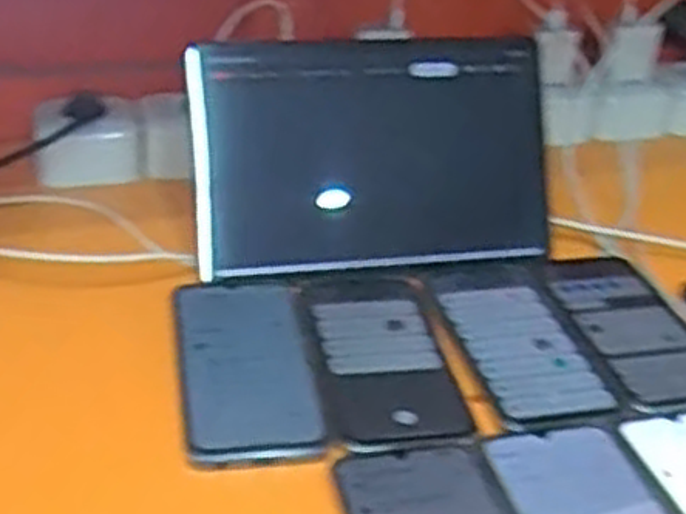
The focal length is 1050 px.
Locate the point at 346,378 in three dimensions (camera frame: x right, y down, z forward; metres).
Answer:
(0.002, 0.072, 0.616)

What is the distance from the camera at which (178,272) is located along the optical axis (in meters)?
0.707

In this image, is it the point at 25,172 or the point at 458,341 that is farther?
the point at 25,172

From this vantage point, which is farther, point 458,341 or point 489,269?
point 489,269

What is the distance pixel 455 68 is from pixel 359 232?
13.4 cm

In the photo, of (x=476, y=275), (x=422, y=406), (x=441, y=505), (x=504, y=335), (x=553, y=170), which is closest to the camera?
(x=441, y=505)

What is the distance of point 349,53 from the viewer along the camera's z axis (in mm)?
726

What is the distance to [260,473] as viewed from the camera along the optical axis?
548 millimetres

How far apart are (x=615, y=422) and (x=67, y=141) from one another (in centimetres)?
45.4

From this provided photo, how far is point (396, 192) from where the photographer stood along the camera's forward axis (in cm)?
74.3

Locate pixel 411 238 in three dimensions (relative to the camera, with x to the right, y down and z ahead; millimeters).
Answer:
(49, -13, 749)

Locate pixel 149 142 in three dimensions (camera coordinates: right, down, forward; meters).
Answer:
(-0.157, -0.092, 0.847)

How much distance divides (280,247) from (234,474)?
21.8 centimetres

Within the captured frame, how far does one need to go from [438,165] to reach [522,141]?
6.5cm

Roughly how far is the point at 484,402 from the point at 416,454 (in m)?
0.068

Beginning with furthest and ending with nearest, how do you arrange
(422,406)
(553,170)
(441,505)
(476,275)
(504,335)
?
1. (553,170)
2. (476,275)
3. (504,335)
4. (422,406)
5. (441,505)

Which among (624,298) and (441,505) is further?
(624,298)

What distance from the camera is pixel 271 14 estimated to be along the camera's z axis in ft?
2.843

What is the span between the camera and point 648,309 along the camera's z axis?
0.707 m

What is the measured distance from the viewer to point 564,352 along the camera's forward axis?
653 mm

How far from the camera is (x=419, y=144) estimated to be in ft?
2.428

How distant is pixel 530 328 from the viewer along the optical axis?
672 millimetres

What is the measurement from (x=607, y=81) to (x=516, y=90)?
0.258m
